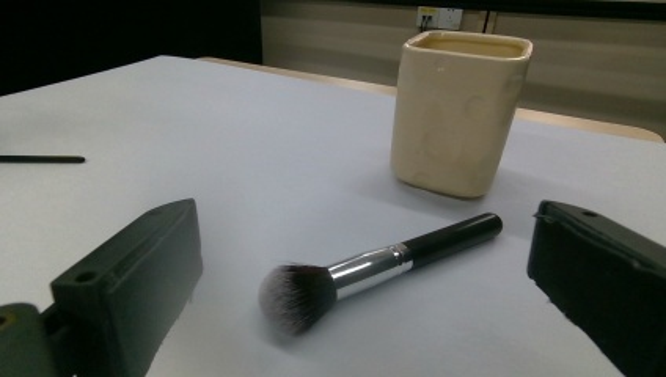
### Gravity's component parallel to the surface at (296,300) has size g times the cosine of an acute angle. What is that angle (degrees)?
39

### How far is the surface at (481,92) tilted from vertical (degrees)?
1

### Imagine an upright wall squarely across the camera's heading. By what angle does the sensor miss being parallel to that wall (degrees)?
34

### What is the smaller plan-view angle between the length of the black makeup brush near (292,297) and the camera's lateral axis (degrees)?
23

